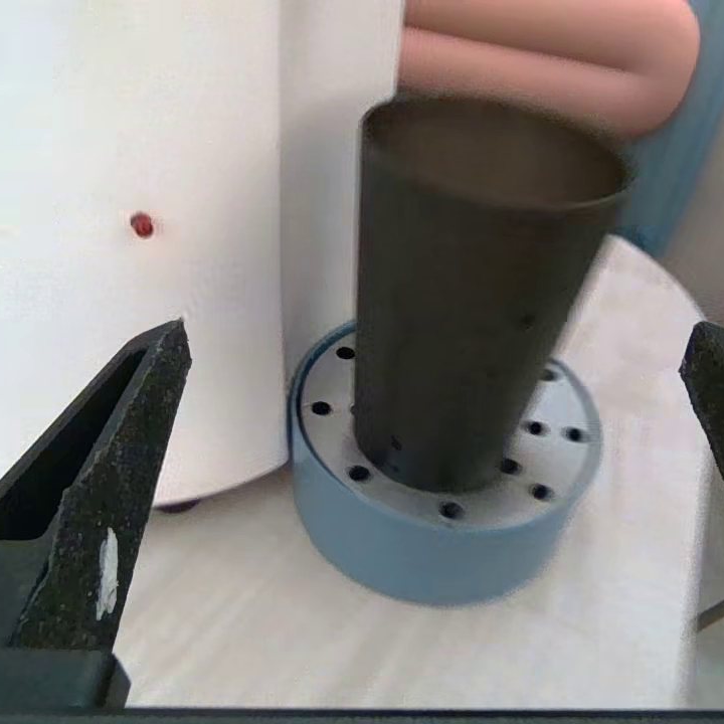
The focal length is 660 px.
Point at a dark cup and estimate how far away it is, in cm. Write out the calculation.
Location: (488, 174)
Edges: (486, 482), (498, 102)
Size in pixels = √((498 - 486)² + (482 - 102)²) = 380 px
Actual size ≈ 12.5 cm
Distance = focal length × actual size / size in pixels = 660 × 12.5 / 380 = 21.7 cm
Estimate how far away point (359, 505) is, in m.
0.228
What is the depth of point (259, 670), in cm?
23.1
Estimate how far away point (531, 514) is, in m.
0.229
